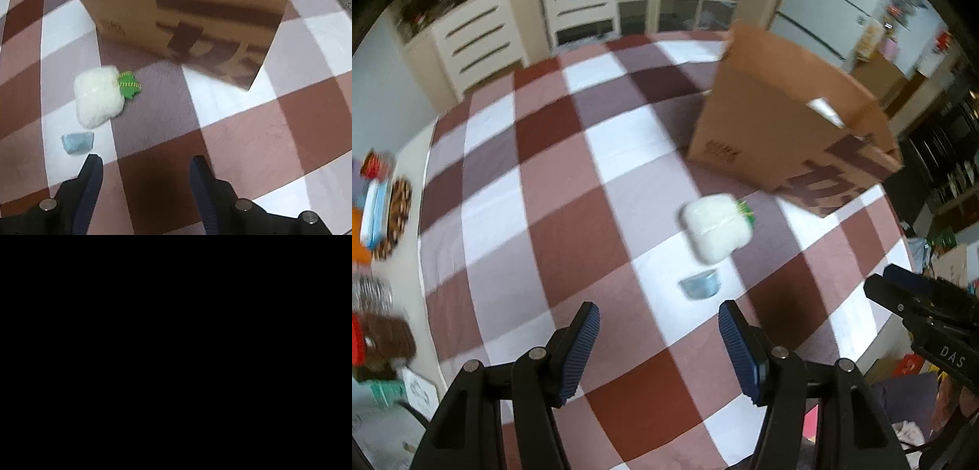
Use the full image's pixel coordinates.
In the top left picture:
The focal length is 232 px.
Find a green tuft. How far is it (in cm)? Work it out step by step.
Position in the image: (129, 86)
Edges: (120, 73), (134, 95)
Apparent size = √((134 - 120)² + (95 - 73)²) = 26 px
True size ≈ 3.3 cm
Distance from the camera = focal length × true size / apparent size = 232 × 3.3 / 26 = 29.4 cm
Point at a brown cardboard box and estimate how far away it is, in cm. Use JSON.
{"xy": [187, 18], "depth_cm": 18.1}
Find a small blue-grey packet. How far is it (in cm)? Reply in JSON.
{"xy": [77, 142], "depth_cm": 26.1}
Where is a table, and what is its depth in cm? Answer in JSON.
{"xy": [319, 101], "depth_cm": 23.7}
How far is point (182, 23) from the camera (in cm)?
19.2
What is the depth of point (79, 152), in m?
0.284
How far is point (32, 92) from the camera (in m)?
0.337
